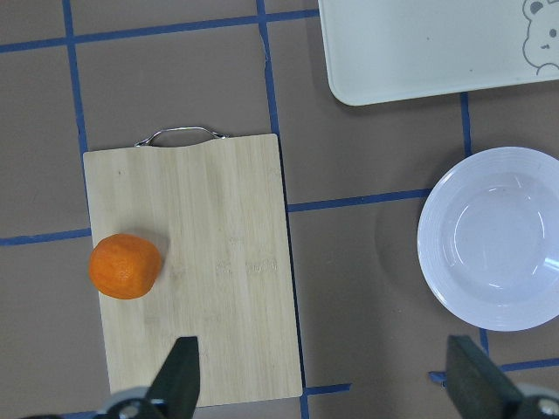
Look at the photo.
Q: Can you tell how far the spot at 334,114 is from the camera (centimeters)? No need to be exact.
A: about 51 centimeters
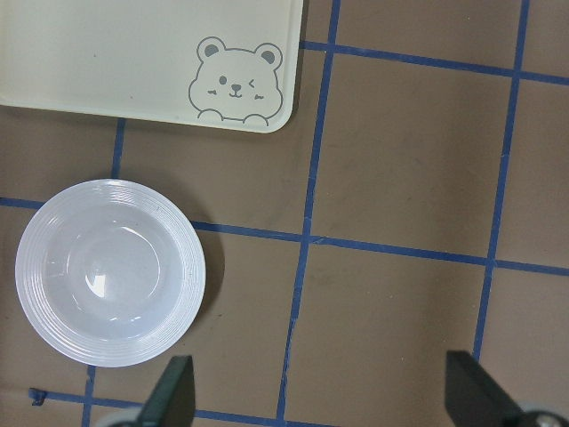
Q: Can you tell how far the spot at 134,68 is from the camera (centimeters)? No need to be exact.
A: about 50 centimeters
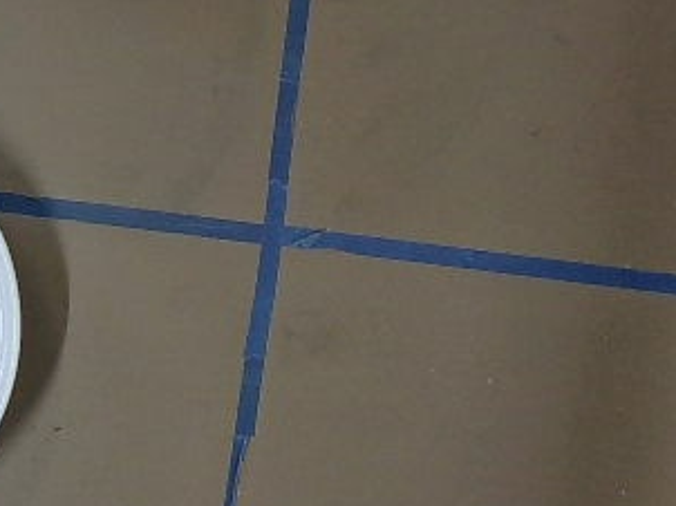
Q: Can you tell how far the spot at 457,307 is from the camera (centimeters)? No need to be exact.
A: about 53 centimeters
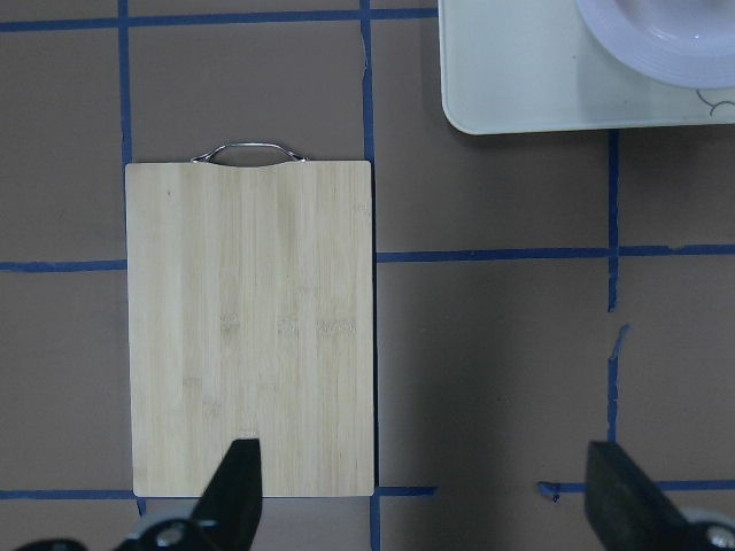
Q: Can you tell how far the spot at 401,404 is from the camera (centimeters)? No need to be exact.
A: about 54 centimeters
